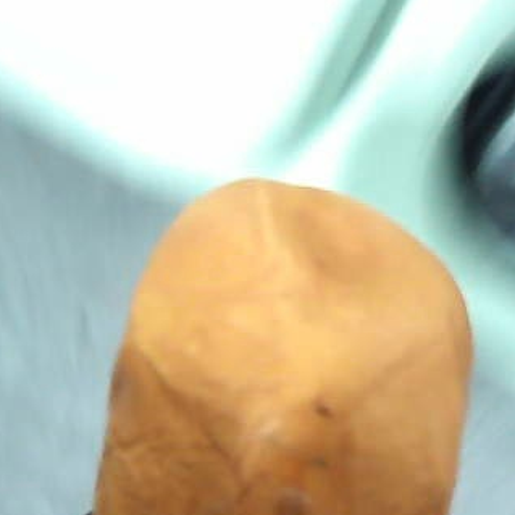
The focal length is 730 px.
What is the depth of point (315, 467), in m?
0.09
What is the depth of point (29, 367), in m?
0.26
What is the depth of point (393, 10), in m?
0.16
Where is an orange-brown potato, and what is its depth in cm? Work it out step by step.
Pixel: (291, 386)
Opposite edges: (104, 451), (449, 501)
Size in pixels = sqrt((449 - 104)**2 + (501 - 451)**2) = 349 px
Actual size ~ 4.5 cm
Depth = focal length * actual size / size in pixels = 730 * 4.5 / 349 = 9.4 cm
